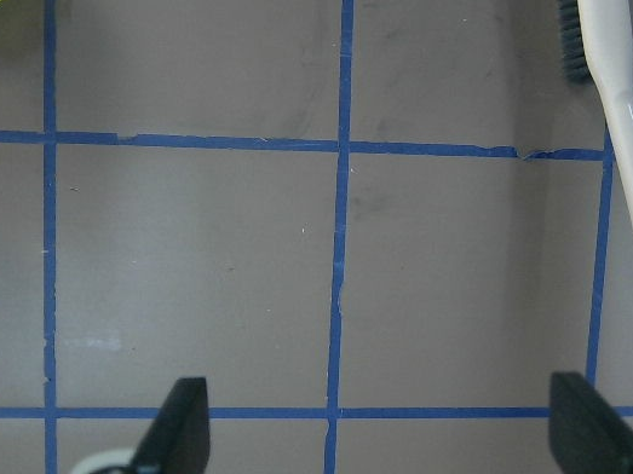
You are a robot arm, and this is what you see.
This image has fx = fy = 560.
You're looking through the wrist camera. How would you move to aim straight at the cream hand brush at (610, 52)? Right by 19.9 cm, then up by 13.1 cm
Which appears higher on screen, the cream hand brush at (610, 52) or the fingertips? The cream hand brush at (610, 52)
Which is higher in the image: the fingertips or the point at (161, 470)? The fingertips
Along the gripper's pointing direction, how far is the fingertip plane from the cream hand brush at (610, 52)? 29.0 cm
